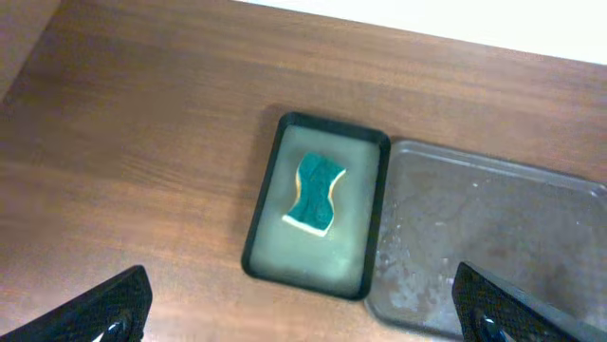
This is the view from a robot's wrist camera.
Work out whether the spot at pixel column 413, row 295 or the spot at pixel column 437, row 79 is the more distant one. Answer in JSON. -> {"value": "spot at pixel column 437, row 79"}
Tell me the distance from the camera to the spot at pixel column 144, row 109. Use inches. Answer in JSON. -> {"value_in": 21.7}
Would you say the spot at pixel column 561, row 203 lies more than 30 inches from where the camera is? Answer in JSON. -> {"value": false}
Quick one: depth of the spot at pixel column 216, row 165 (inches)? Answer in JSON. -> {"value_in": 20.5}
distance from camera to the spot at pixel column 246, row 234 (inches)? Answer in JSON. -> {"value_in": 19.1}
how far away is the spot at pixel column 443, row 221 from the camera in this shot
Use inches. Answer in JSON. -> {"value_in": 19.9}
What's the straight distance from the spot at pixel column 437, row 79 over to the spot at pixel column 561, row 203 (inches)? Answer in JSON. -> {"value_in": 12.2}
